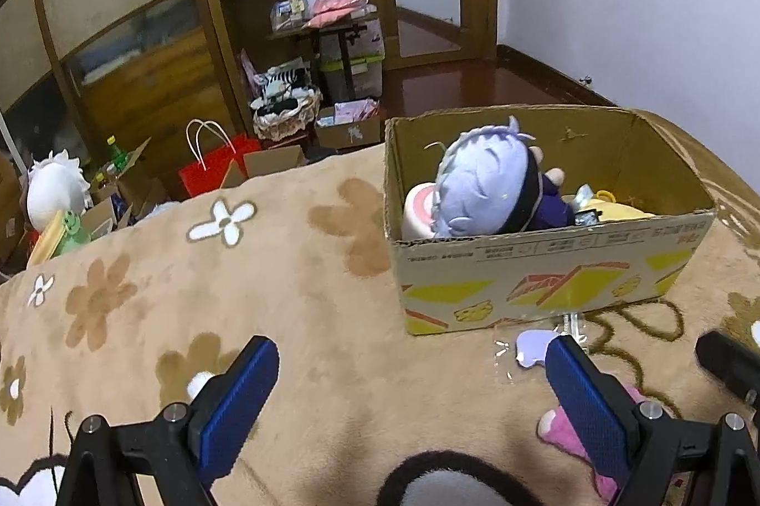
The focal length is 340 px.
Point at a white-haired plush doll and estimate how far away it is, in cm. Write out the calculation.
Location: (492, 187)
Edge pixels: (492, 125), (504, 233)
Span in pixels = √((504 − 492)² + (233 − 125)²) = 109 px
Physical span ≈ 5.9 cm
Distance = focal length × physical span / span in pixels = 340 × 5.9 / 109 = 18.4 cm
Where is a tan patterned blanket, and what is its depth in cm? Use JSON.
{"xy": [394, 470], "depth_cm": 18.9}
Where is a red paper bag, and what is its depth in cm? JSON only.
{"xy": [203, 175], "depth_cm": 72.9}
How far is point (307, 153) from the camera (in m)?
1.056
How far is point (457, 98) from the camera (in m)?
1.555
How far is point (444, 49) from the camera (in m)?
1.858
